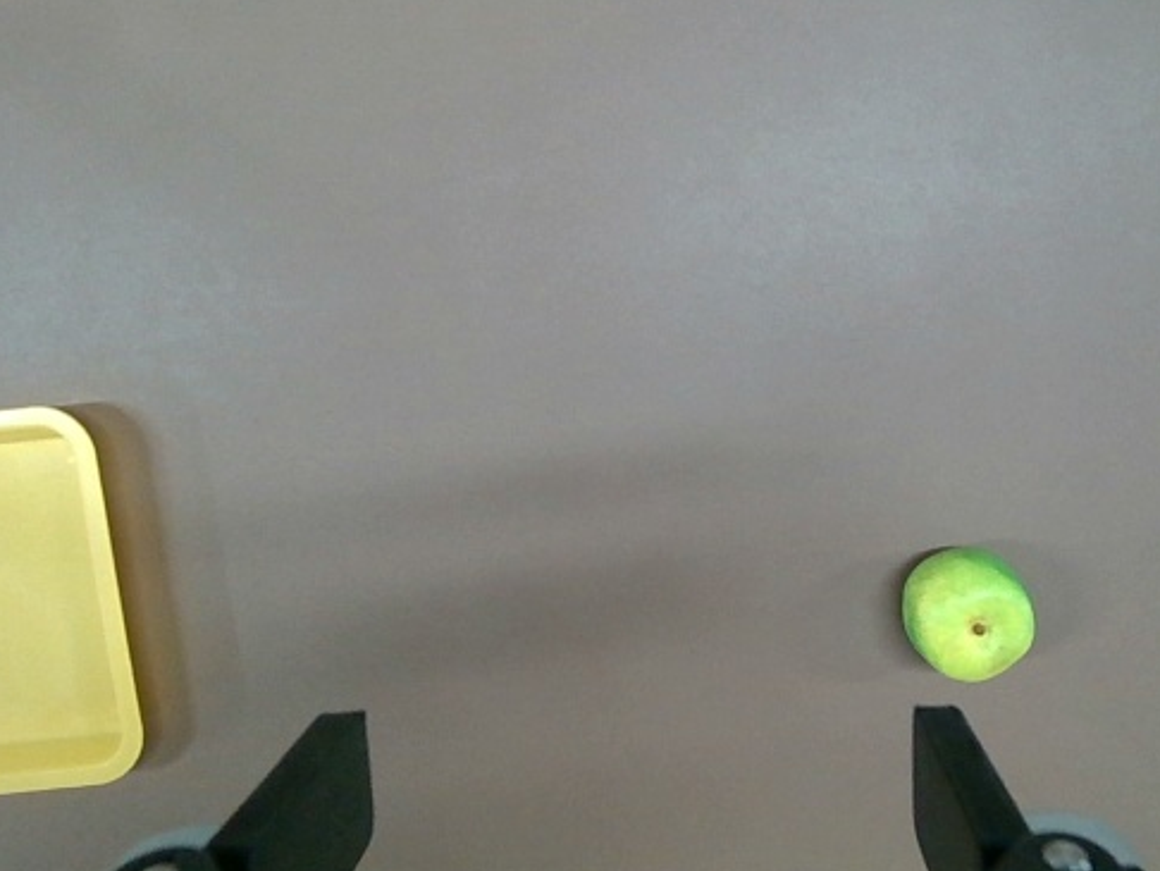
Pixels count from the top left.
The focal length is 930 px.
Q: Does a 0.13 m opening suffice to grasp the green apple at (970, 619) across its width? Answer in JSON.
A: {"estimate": true}
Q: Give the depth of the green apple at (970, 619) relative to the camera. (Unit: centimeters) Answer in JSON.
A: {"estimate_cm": 56.6}
